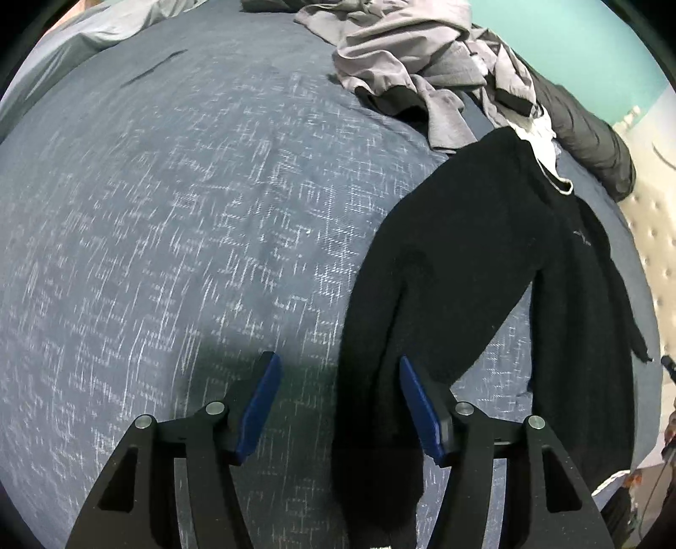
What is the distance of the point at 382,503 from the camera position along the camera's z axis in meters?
0.10

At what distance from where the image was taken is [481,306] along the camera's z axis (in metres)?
0.16

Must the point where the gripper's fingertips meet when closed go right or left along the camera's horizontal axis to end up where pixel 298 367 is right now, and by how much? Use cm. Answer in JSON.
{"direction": "left", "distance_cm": 2.0}

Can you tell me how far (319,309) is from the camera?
0.458 ft

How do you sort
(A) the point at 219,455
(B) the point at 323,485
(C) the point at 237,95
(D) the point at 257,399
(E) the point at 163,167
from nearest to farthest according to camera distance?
(A) the point at 219,455, (D) the point at 257,399, (B) the point at 323,485, (E) the point at 163,167, (C) the point at 237,95

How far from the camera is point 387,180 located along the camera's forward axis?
0.632ft

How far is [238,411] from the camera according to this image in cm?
7.3

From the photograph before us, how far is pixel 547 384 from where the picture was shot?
0.567 ft

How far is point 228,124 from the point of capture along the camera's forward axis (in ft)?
0.57

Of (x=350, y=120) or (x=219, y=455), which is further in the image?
(x=350, y=120)

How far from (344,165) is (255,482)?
0.21m

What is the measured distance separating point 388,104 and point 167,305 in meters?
0.29

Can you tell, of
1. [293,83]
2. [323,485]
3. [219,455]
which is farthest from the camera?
[293,83]

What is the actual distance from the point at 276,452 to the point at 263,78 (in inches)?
13.75

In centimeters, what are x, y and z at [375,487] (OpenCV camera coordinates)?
(1.9, 10.3, 10.3)

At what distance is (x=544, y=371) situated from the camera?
17.7 centimetres

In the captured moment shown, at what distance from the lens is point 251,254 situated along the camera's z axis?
0.14 meters

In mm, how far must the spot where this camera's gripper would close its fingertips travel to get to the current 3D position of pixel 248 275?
64

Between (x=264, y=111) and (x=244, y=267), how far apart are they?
16.4 cm

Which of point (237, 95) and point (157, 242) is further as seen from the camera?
point (237, 95)

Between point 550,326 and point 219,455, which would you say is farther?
point 550,326

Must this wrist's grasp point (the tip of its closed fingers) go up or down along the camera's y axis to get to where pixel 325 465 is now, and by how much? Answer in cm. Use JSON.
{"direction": "down", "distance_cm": 5.6}

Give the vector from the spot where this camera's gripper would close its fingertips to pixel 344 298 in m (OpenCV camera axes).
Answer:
(0.003, -0.028, 0.016)

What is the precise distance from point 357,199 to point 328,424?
143mm

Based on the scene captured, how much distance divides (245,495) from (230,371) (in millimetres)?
66

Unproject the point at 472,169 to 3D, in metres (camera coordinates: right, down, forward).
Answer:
(0.127, -0.113, 0.207)

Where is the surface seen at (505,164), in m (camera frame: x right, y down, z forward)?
(0.195, -0.144, 0.232)
